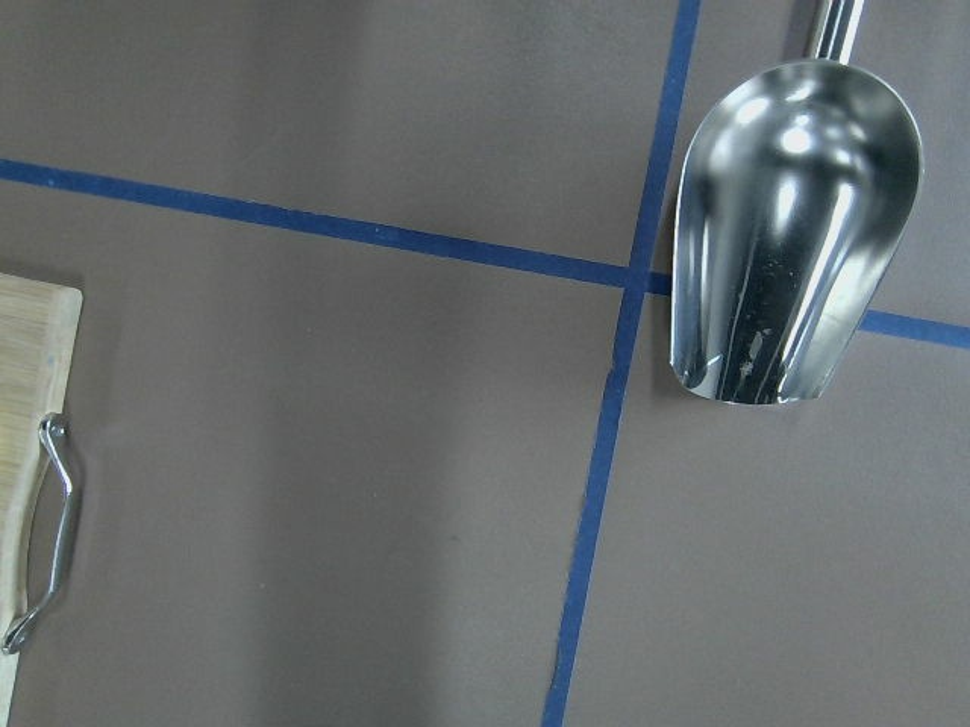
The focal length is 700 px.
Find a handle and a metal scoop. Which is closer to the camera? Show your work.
Handle: at (52, 432), depth: about 33.4 cm
Metal scoop: at (804, 167), depth: about 29.4 cm
Compare the depths: 29.4 < 33.4
Answer: metal scoop
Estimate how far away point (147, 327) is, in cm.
34.1
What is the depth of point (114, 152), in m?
0.338
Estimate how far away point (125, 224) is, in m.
0.339
